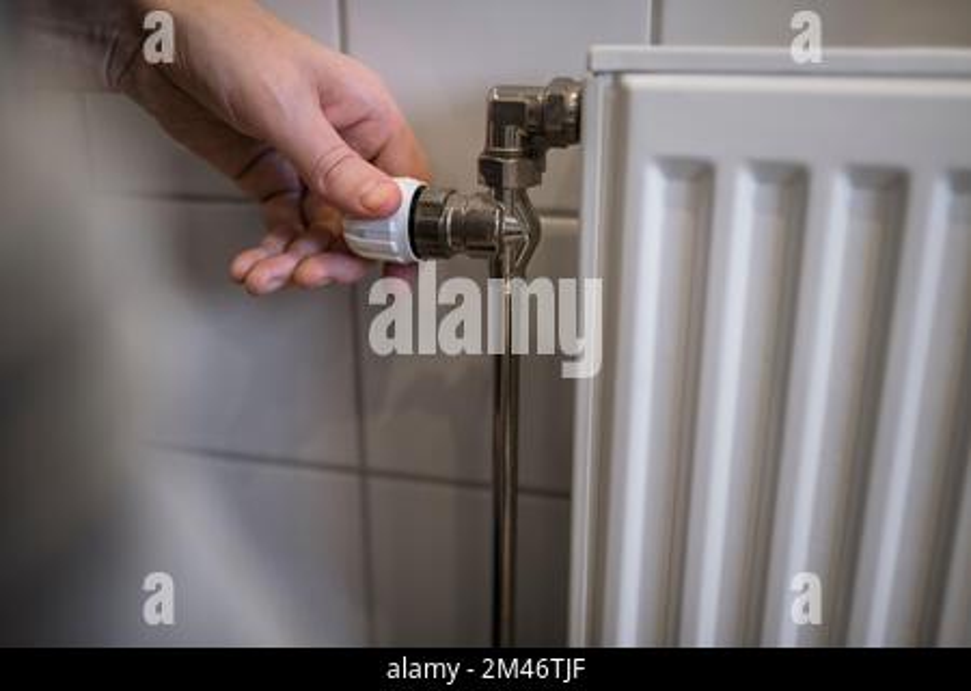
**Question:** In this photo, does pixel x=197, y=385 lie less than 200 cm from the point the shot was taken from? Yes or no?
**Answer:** Yes.

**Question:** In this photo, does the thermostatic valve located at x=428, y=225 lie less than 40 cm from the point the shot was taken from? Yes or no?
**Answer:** No.

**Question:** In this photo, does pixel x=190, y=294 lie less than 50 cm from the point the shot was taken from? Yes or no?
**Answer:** No.

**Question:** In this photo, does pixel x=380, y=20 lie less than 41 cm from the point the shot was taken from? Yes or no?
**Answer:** No.

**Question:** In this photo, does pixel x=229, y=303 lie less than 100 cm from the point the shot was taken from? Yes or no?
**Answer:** Yes.

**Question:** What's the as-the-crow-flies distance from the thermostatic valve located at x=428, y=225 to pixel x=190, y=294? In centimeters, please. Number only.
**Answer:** 25.4

